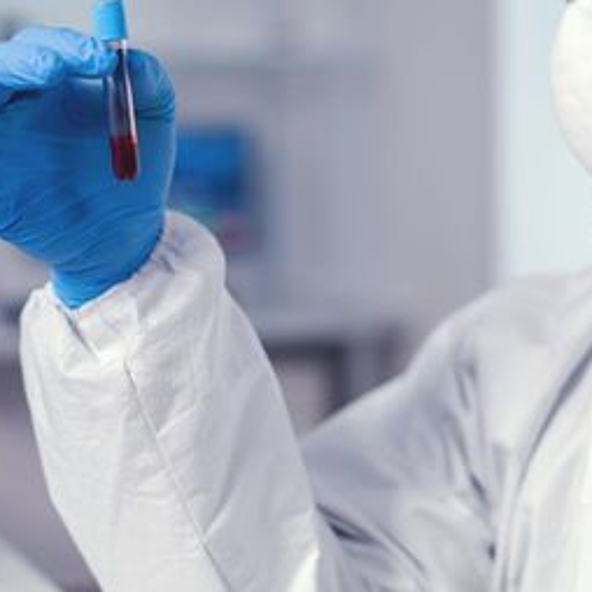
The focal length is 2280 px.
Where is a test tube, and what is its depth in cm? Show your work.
Location: (117, 92)
Opposite edges: (108, 1), (129, 180)
Size in pixels = √((129 - 108)² + (180 - 1)²) = 180 px
Actual size ≈ 8.6 cm
Depth = focal length · actual size / size in pixels = 2280 · 8.6 / 180 = 108.9 cm
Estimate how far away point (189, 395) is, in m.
1.116
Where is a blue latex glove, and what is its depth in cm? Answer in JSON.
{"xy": [52, 154], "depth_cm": 110.7}
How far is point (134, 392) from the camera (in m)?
1.105
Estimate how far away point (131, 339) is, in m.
1.103
